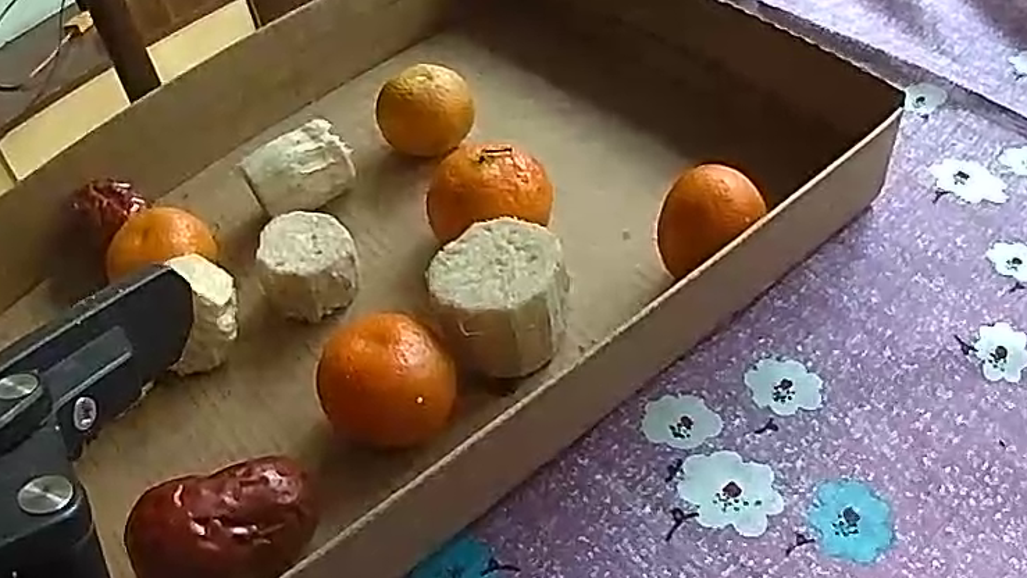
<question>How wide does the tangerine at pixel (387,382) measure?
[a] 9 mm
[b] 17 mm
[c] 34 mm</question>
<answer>[c] 34 mm</answer>
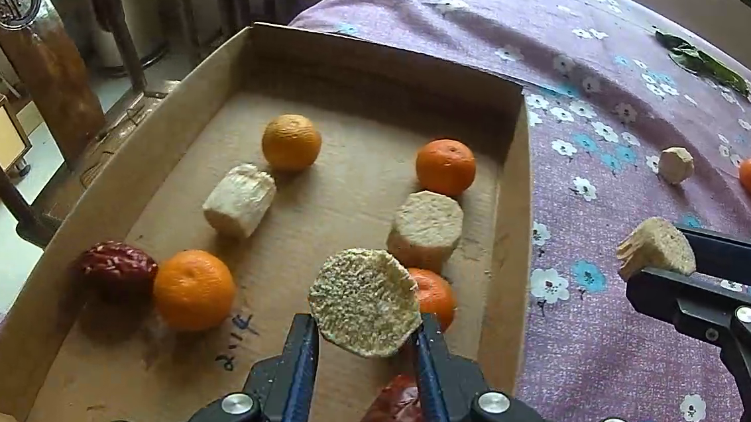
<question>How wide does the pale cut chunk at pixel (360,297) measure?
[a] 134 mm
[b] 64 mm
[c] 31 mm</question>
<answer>[c] 31 mm</answer>
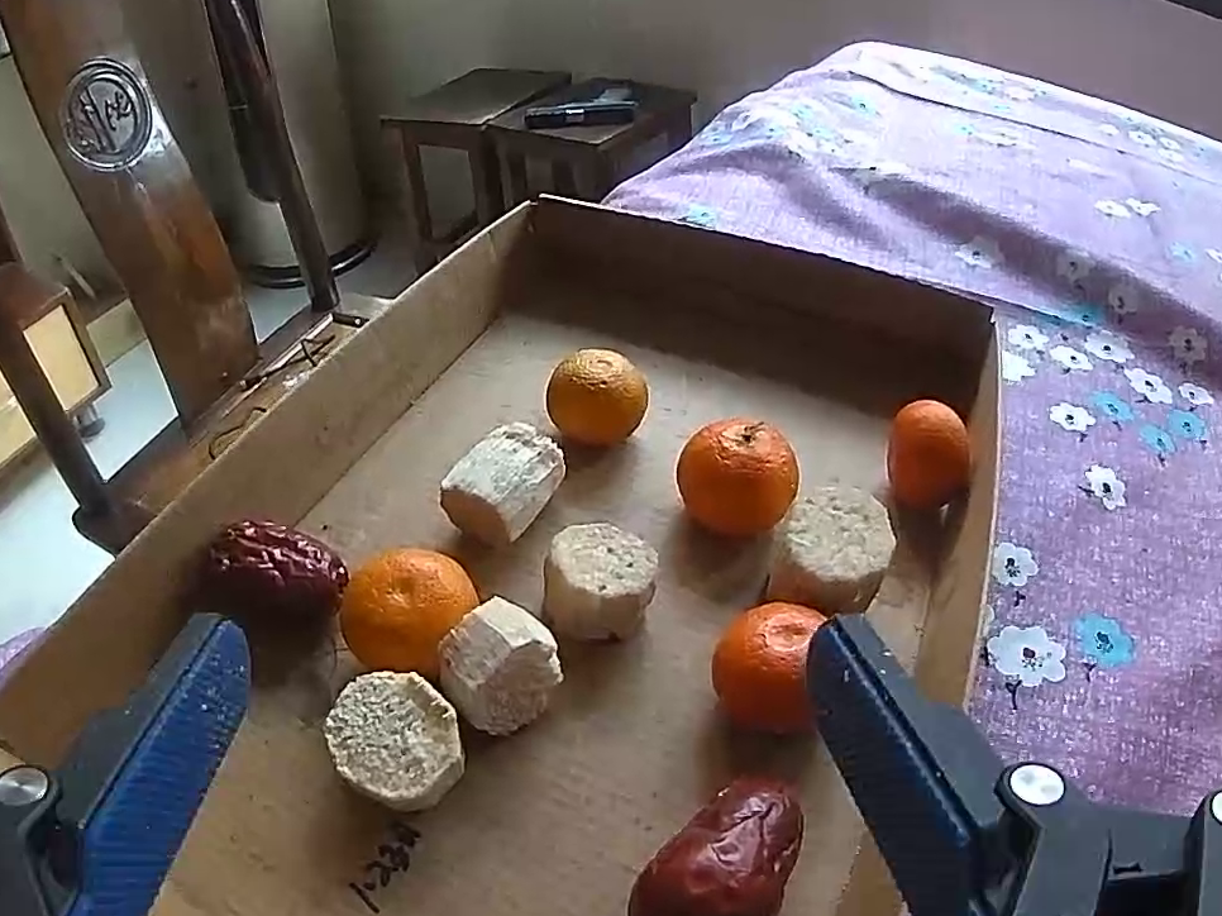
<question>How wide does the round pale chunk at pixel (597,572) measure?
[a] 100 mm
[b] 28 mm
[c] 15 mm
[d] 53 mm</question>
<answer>[b] 28 mm</answer>
